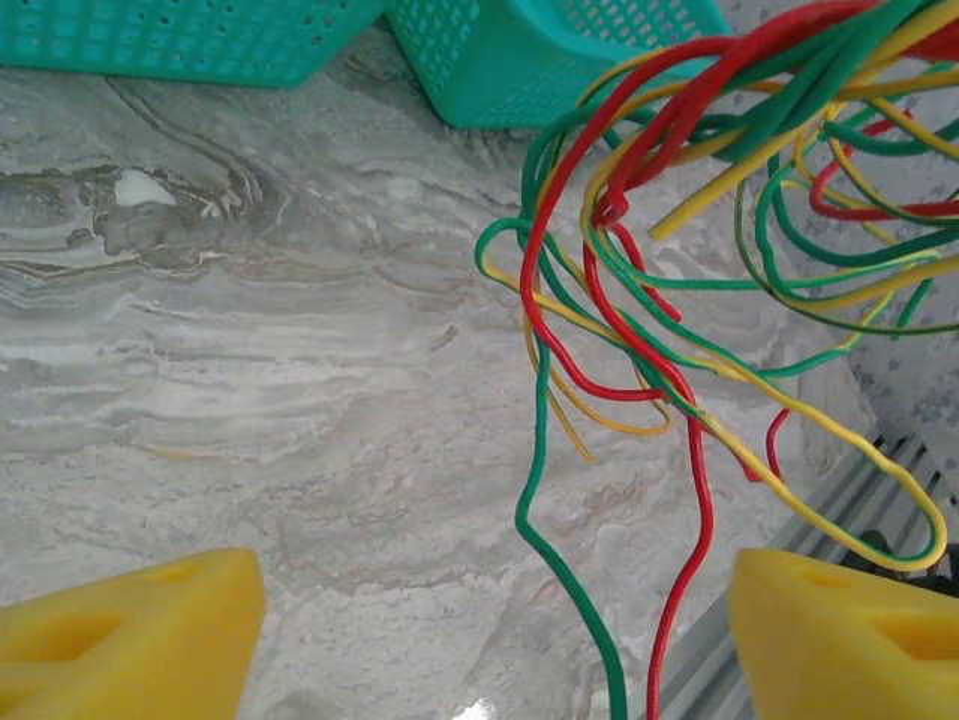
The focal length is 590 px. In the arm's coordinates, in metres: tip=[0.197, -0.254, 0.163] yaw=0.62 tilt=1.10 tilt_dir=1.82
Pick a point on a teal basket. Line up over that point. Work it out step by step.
Teal basket: pixel (498, 63)
Where the gripper would land: (245, 645)
Offset right in the picture ~ 0.053 m
Offset up in the picture ~ 0.276 m
Picture right, in the arm's axes = (cos(yaw), sin(yaw)) = (cos(0.62), sin(0.62)) = (0.814, 0.581)
Picture up, in the arm's axes = (-sin(yaw), cos(yaw)) = (-0.581, 0.814)
Move = offset right * picture right + offset up * picture up = 0.053 * (0.814, 0.581) + 0.276 * (-0.581, 0.814) = (-0.117, 0.255) m
Goal = tip + move = (0.197, -0.254) + (-0.117, 0.255) = (0.080, 0.001) m
Length of the move = sqrt((-0.117)**2 + 0.255**2) = 0.281 m
Already lined up (within 0.02 m)? 0.281 >= 0.02, so no
